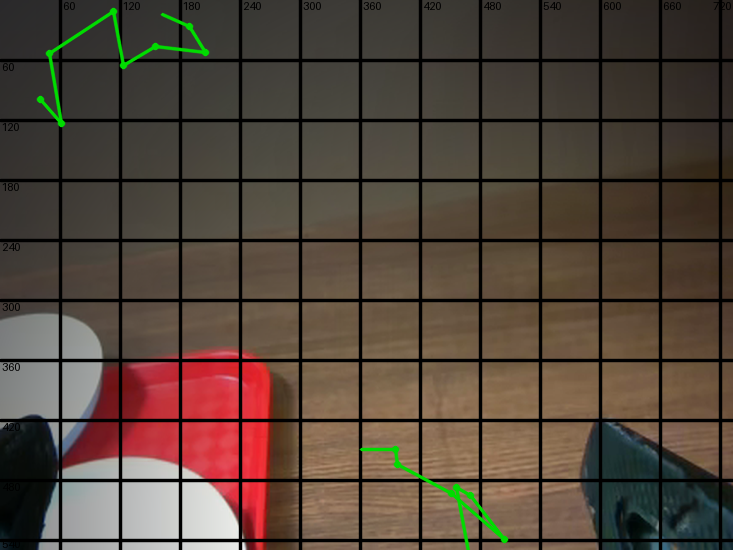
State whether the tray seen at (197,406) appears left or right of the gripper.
Left.
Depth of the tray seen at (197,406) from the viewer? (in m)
0.38 meters.
